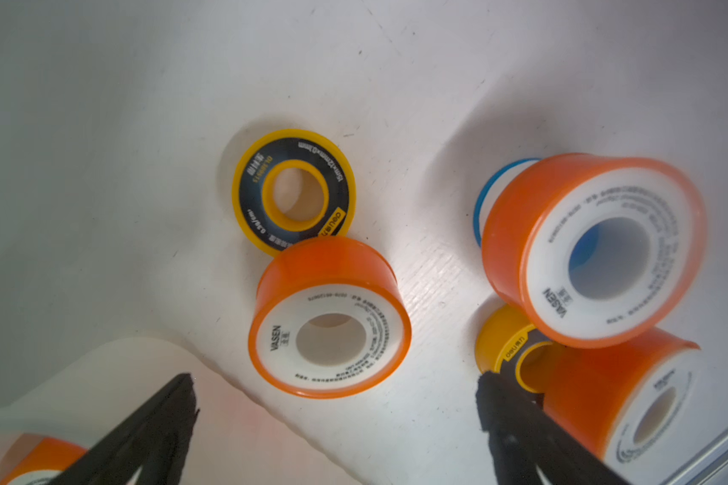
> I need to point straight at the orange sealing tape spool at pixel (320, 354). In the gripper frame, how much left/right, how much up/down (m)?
left: 0.01 meters, then down: 0.02 meters
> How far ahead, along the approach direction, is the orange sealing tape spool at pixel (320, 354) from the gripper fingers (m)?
0.03 meters
